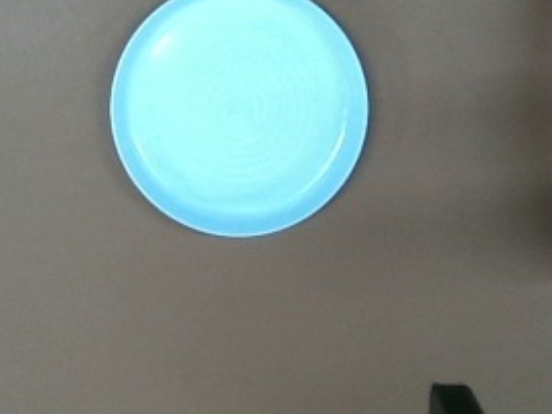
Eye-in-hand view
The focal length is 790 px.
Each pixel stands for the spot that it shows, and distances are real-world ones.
> Please determine how far apart the spot at pixel (1, 218) and the spot at pixel (392, 404) are.
0.336 m
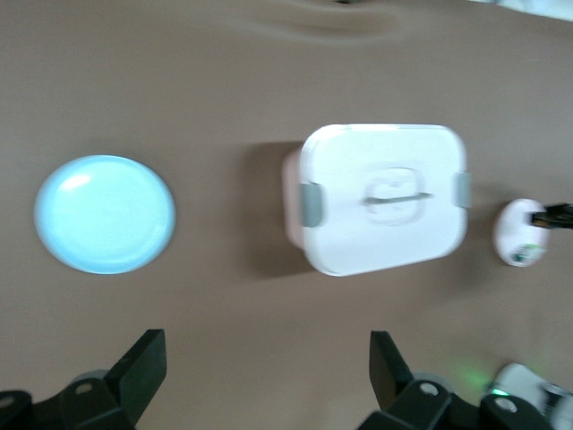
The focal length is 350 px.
> Please determine how far apart the spot at pixel (128, 118) and the spot at pixel (206, 83) are.
0.143 m
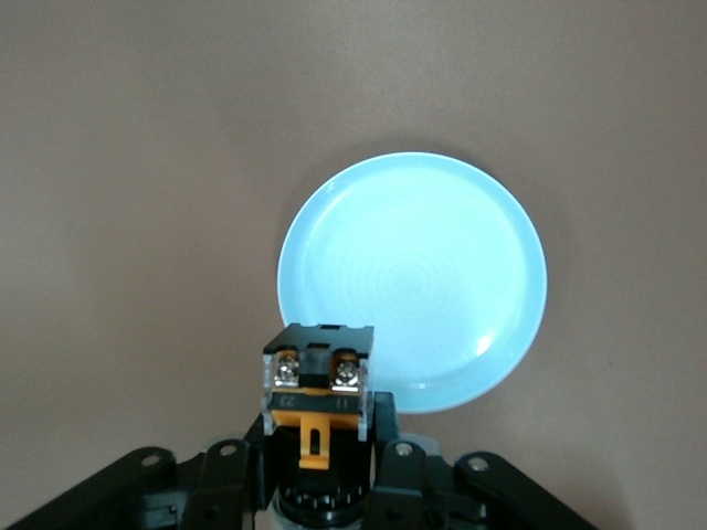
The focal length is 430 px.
> Please determine how far apart the spot at pixel (259, 57) and the spot at pixel (176, 447) are.
0.320 m
